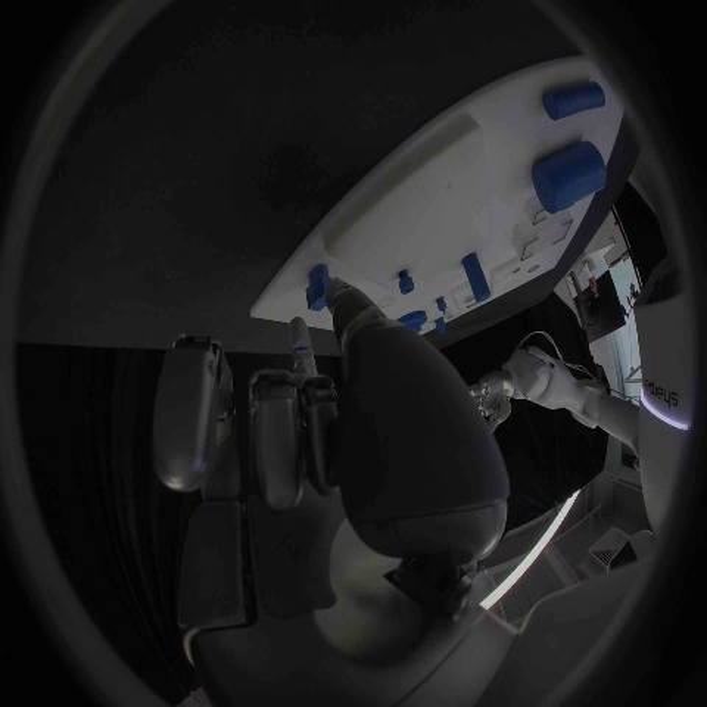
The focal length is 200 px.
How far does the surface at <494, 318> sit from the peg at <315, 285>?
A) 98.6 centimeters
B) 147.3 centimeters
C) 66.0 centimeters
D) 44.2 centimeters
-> C
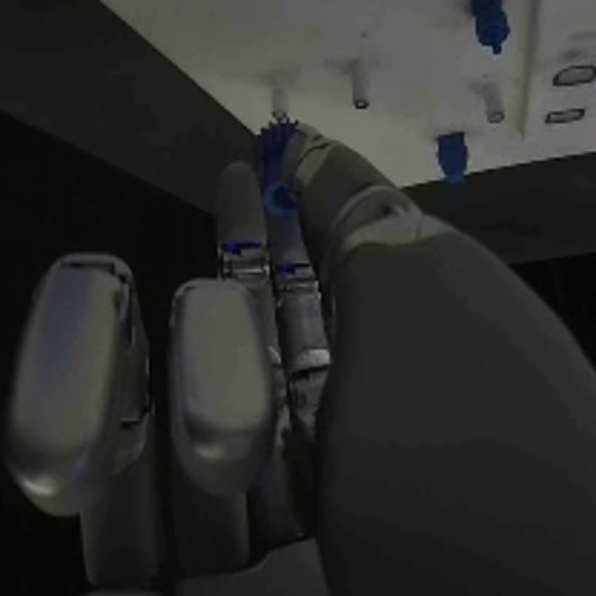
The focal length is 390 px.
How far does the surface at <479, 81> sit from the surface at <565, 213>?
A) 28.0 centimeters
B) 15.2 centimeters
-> A
